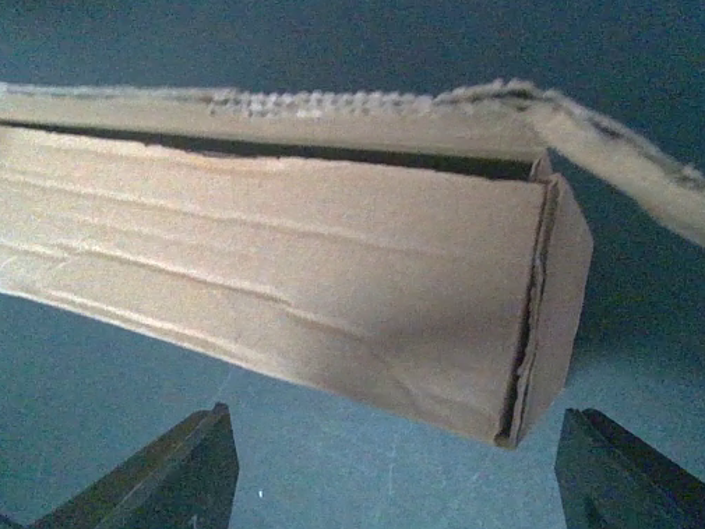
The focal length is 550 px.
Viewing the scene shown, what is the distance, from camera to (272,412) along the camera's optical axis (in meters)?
0.227

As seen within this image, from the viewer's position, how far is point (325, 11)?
0.225 m

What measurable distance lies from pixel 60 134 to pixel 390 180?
0.349ft

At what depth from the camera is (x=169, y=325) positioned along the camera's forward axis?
0.432ft

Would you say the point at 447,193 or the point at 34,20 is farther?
the point at 34,20

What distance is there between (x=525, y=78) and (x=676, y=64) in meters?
0.048

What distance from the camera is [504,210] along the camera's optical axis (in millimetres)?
99

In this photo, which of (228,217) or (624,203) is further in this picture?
(624,203)

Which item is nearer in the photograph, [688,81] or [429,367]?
[429,367]

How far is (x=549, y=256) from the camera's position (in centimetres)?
10.0

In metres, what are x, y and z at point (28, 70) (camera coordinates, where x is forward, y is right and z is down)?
(0.310, -0.182, -0.109)

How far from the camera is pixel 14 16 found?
0.318 meters

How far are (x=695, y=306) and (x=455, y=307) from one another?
104mm

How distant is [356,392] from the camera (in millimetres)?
109

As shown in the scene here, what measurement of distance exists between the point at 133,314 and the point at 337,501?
0.390ft

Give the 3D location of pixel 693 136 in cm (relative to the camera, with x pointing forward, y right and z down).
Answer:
(16.4, 10.7, -4.0)

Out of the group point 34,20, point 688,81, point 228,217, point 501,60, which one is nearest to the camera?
point 228,217

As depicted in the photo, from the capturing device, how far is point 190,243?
0.132 m

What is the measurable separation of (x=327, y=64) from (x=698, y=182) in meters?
0.144

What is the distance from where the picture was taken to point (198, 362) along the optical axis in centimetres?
24.5

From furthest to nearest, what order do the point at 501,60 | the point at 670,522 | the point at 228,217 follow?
the point at 501,60
the point at 228,217
the point at 670,522

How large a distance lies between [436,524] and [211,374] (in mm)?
112

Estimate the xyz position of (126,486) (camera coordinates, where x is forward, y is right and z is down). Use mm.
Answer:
(66, -26, 26)
